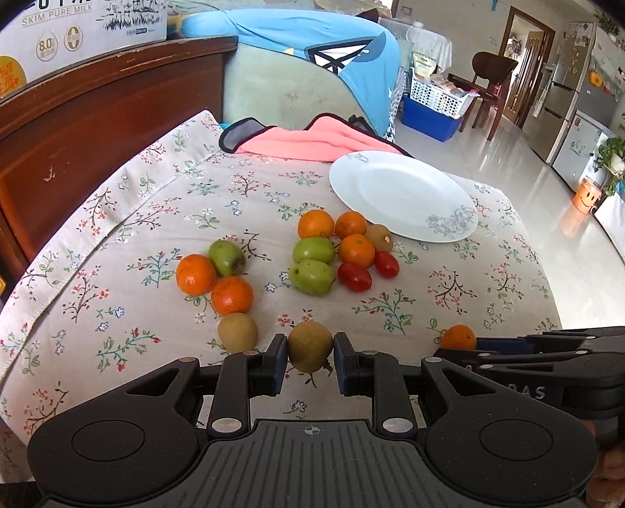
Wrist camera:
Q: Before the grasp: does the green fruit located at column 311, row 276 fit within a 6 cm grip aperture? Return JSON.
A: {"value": true}
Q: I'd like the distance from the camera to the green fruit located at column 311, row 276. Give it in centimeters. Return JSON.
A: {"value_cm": 22}
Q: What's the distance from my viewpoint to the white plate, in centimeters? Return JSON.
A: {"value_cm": 36}
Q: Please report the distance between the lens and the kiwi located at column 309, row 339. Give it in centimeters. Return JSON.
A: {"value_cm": 14}
